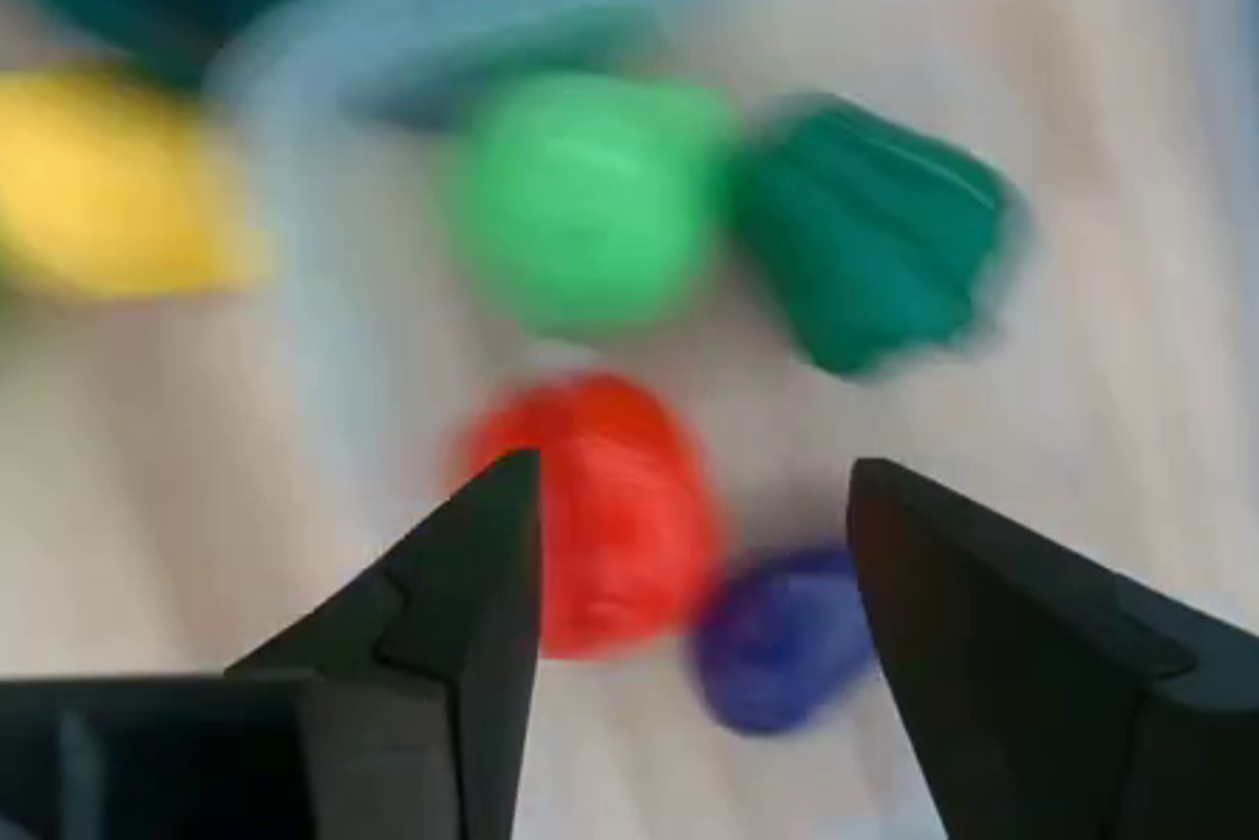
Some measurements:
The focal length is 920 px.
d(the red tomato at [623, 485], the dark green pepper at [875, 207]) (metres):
0.067
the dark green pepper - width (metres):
0.049
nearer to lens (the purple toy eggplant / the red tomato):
red tomato
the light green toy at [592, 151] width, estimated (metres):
0.049
